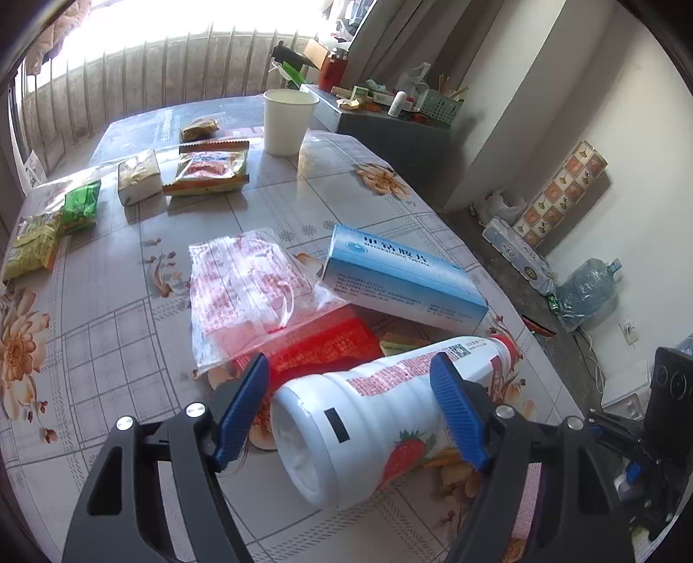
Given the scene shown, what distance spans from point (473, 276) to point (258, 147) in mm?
336

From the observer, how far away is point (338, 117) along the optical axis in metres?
0.692

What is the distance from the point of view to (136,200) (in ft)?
0.695

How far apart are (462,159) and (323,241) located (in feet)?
3.747

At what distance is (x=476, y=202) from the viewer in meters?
1.349

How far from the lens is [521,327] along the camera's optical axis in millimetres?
272

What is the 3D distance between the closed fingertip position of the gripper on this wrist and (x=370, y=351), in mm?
44

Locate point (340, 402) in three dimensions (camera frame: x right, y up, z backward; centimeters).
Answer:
(-0.2, -4.1, -9.3)

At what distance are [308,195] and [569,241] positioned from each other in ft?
5.340

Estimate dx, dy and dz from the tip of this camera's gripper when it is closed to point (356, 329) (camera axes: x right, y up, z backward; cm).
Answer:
(0.7, 1.0, -4.4)

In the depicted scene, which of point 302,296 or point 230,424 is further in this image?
point 302,296

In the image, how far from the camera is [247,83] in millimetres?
1355

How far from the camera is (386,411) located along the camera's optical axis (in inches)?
3.80

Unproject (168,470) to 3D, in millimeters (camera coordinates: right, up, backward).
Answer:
(-114, -114, -114)

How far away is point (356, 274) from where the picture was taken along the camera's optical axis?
0.596ft

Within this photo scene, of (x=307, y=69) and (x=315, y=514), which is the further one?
(x=307, y=69)

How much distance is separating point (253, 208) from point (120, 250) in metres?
0.146

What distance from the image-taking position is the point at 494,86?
756 millimetres

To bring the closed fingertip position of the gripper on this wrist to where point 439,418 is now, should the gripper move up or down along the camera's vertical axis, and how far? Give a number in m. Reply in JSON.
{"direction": "down", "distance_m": 0.023}

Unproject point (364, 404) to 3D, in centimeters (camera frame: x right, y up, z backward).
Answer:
(0.7, -4.2, -9.5)

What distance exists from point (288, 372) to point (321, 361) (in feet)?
0.067

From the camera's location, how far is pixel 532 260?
1.143 metres

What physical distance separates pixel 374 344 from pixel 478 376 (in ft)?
0.238

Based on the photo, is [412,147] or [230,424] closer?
[230,424]

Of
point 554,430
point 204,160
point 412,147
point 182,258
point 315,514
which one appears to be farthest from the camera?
point 412,147

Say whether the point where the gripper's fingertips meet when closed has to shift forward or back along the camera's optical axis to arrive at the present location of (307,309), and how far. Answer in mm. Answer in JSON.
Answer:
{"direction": "forward", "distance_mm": 23}

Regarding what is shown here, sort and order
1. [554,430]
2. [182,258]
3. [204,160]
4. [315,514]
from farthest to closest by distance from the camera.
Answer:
[204,160] > [182,258] > [315,514] > [554,430]
